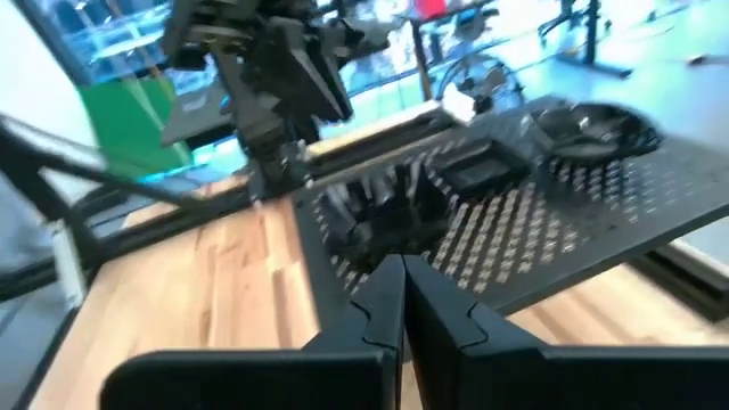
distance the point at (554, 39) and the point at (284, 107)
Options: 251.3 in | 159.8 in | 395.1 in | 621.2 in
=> 159.8 in
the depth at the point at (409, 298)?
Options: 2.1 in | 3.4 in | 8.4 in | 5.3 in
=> 3.4 in
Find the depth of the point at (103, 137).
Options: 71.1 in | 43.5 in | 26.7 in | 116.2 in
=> 116.2 in
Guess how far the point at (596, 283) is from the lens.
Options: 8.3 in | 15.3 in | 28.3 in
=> 15.3 in
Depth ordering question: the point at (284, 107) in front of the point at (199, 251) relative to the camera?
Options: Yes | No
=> Yes
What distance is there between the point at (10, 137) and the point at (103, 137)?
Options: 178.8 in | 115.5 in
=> 115.5 in
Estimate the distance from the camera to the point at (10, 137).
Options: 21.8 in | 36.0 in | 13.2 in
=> 21.8 in
